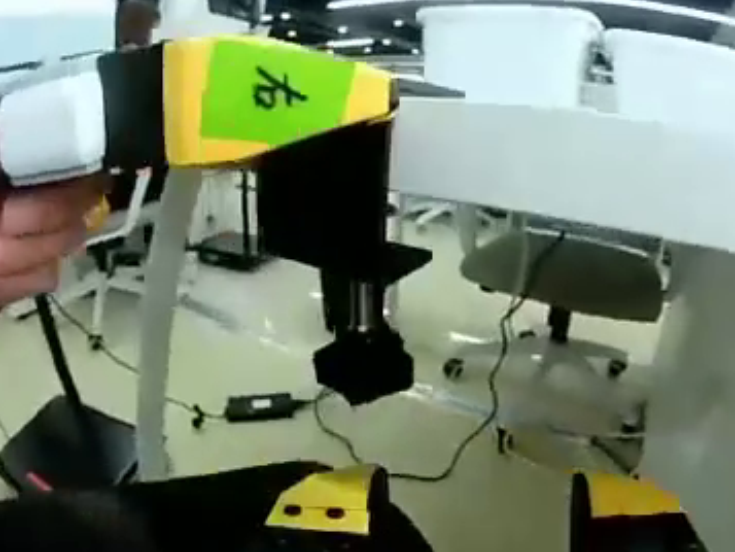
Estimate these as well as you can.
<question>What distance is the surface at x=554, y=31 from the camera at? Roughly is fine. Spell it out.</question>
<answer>seventy-six centimetres</answer>
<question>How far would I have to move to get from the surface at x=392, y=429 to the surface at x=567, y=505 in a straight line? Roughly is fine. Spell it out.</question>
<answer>forty-eight centimetres</answer>
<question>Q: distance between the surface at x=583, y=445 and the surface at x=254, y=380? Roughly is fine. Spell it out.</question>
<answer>ninety-six centimetres</answer>
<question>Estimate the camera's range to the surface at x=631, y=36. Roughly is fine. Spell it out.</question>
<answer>sixty-seven centimetres</answer>
